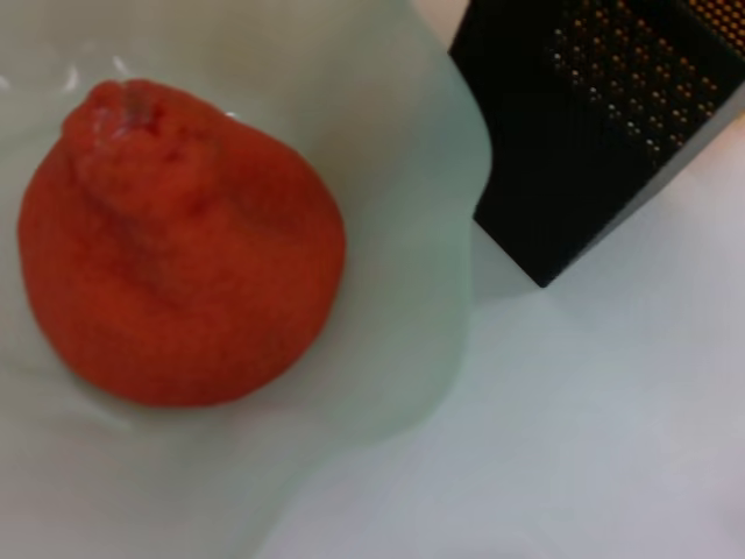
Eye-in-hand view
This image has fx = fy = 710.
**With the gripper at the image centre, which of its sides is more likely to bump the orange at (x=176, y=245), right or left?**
left

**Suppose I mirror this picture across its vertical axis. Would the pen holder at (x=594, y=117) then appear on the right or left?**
left

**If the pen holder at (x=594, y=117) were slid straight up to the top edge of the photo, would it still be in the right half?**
yes

